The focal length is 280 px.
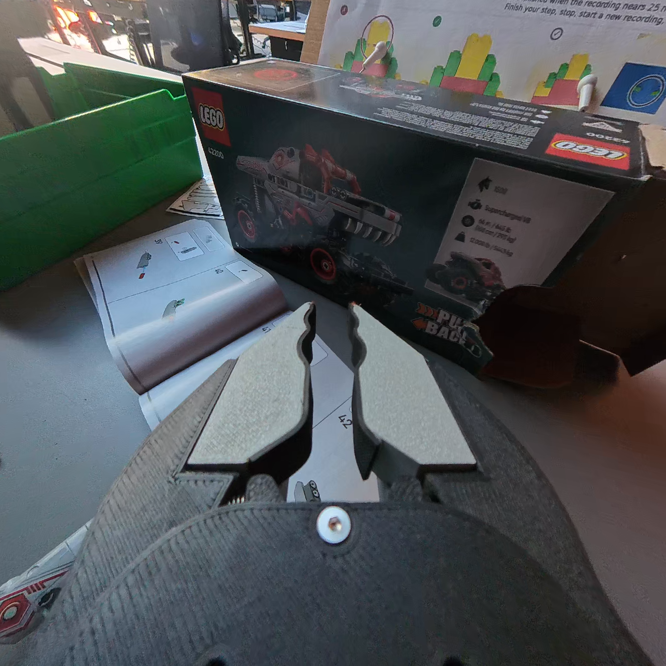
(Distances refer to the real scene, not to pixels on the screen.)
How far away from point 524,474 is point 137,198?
1.386ft

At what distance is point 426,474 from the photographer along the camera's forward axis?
63 millimetres

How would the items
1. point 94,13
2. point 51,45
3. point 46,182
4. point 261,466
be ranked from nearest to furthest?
point 261,466, point 46,182, point 51,45, point 94,13

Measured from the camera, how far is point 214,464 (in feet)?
0.208

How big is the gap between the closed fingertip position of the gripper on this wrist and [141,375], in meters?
0.144

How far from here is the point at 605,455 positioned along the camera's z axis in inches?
7.03

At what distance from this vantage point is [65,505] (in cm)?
15.6

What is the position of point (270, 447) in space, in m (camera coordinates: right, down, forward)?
(-0.015, 0.027, 0.067)

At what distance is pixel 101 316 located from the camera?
0.714 ft

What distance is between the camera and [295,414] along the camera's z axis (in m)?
0.075

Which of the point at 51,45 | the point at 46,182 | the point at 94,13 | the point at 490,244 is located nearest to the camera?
the point at 490,244

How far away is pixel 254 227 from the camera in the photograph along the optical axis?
0.818 feet

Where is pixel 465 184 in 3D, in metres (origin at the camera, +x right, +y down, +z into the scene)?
(0.063, -0.071, 0.134)

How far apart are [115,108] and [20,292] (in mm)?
195

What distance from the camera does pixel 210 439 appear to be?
0.069m

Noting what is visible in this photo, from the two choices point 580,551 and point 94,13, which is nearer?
point 580,551

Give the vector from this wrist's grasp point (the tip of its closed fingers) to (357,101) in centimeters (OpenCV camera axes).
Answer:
(1.4, -11.7, 0.5)

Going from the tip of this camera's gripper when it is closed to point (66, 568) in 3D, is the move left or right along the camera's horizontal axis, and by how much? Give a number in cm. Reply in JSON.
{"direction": "left", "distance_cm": 12.0}

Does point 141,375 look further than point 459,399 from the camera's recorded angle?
Yes

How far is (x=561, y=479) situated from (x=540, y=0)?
12.52 inches

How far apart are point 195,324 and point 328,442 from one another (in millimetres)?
129

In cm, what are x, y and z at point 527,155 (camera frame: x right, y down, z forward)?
(8.1, -7.3, 11.6)

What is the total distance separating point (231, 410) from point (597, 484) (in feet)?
0.720

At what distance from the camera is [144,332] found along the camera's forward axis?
0.660 feet

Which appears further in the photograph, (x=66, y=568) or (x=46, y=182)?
(x=46, y=182)

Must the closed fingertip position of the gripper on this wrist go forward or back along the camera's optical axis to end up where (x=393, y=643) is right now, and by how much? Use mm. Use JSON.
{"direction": "back", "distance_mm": 115}

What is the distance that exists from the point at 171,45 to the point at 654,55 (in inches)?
69.51
